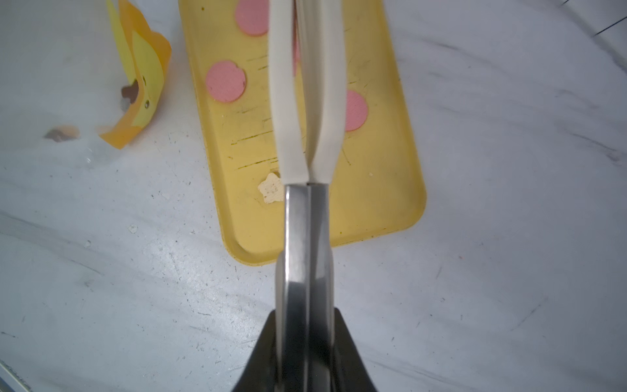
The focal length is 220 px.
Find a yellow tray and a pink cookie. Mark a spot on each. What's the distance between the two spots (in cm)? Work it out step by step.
Yellow tray: at (377, 187), depth ≈ 24.4 cm
Pink cookie: at (225, 80), depth ≈ 23.8 cm
Difference across the image ≈ 19.8 cm
Depth difference = 24.4 - 23.8 = 0.6 cm
Distance = sqrt(difference across the image^2 + depth difference^2) = sqrt(19.8^2 + 0.6^2) = 19.8 cm
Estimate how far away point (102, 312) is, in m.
0.227
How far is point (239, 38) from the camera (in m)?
0.244
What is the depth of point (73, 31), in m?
0.238
